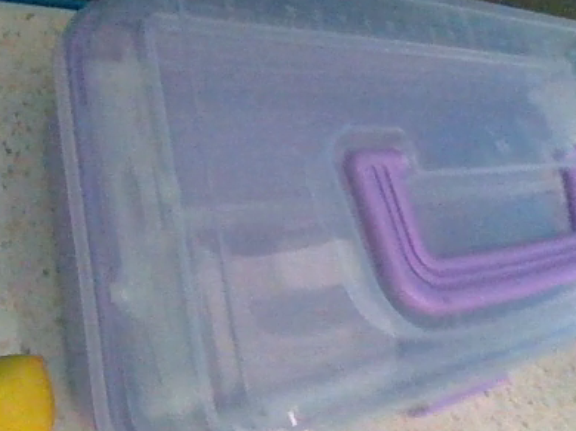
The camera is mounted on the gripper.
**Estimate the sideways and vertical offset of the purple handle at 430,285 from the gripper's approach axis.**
In the gripper frame, pointing the fingers straight at the purple handle at 430,285 calls for a shift of 1.3 inches right and 1.4 inches down.

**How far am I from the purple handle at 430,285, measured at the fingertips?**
The purple handle at 430,285 sits 3.5 inches from the gripper's fingertips.

